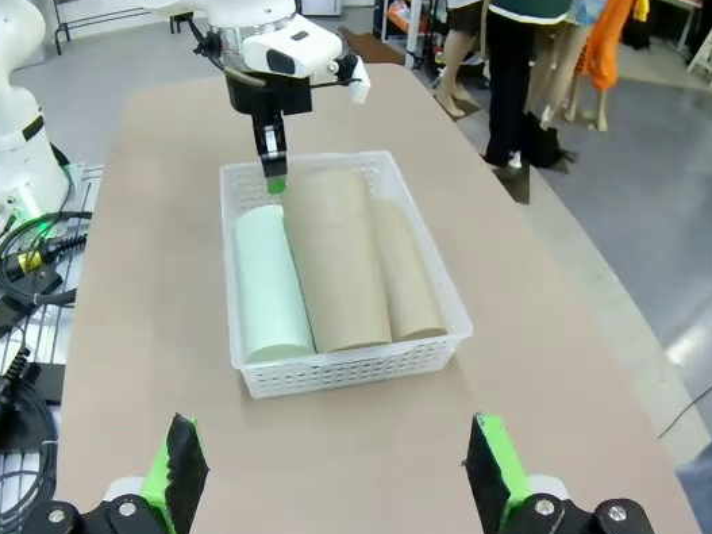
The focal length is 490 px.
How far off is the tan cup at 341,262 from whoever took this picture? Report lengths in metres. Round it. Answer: 0.4 meters
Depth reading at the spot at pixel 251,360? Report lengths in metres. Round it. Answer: 0.4 meters
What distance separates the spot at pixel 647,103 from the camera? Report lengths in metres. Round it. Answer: 3.1 meters
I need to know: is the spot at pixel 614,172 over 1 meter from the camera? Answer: yes
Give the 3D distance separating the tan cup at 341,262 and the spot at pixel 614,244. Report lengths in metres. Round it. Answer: 1.9 meters
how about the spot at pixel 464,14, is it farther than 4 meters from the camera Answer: no
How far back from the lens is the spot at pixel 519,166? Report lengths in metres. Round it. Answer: 2.2 meters
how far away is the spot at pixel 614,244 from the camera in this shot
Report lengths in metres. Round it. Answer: 2.0 meters
